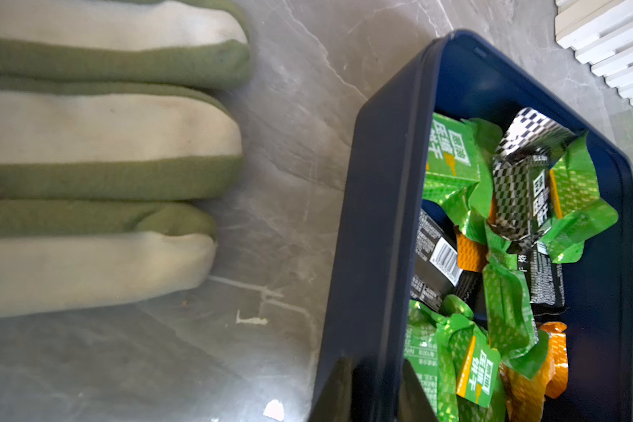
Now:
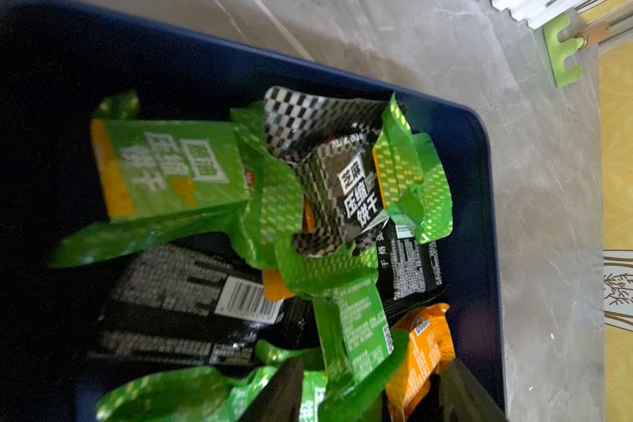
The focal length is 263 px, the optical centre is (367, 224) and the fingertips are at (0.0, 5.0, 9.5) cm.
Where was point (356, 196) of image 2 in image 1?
[539, 201]
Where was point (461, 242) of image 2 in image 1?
[583, 273]
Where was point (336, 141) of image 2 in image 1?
[535, 156]
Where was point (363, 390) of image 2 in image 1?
[527, 360]
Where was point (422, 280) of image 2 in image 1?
[553, 293]
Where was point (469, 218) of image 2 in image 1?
[595, 253]
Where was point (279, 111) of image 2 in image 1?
[522, 124]
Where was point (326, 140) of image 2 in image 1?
[532, 154]
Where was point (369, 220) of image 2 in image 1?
[542, 223]
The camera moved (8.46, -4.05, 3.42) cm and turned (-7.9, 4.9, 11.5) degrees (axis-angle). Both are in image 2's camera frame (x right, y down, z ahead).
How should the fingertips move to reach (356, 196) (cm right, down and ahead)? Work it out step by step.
Same point in image 1: (539, 201)
Lens distortion: small
With the camera's turn undone = (539, 201) rotated by (7.9, -4.9, -11.5) degrees = (502, 135)
Shift in x = 502 - 356 = 146 px
Pixels from centre = 502 - 367 = 135 px
Depth = (focal length * move right - pixels from centre * move ahead) / shift = (263 * 8.46 - 135 * 3.42) / 146 = (2224.98 - 461.7) / 146 = 1763.28 / 146 = 12.1 cm
Right of the camera = (x - centre x) * depth / focal length = (356 - 367) * 12.1 / 263 = -0.5 cm
Down from the camera = (y - centre y) * depth / focal length = (196 - 224) * 12.1 / 263 = -1.3 cm
Offset = (right, down, depth) - fingertips = (-0.5, -1.3, 12.1) - (0.0, 5.0, 9.5) = (-0.5, -6.3, 2.6) cm
Is that point where the fingertips would close? no
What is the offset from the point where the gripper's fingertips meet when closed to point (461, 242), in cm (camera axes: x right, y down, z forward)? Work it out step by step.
Same point in image 1: (583, 273)
Lens distortion: small
With the camera's turn undone = (583, 273) rotated by (7.9, -4.9, -11.5) degrees = (548, 196)
Shift in x = 548 - 461 = 87 px
Pixels from centre = 548 - 367 = 181 px
Depth = (focal length * move right - pixels from centre * move ahead) / shift = (263 * 8.46 - 181 * 3.42) / 87 = (2224.98 - 619.02) / 87 = 1605.96 / 87 = 18.5 cm
Right of the camera = (x - centre x) * depth / focal length = (461 - 367) * 18.5 / 263 = 6.6 cm
Down from the camera = (y - centre y) * depth / focal length = (242 - 224) * 18.5 / 263 = 1.3 cm
Offset = (right, down, depth) - fingertips = (6.6, 1.3, 18.5) - (0.0, 5.0, 9.5) = (6.6, -3.7, 9.0) cm
Is that point where the fingertips would close? no
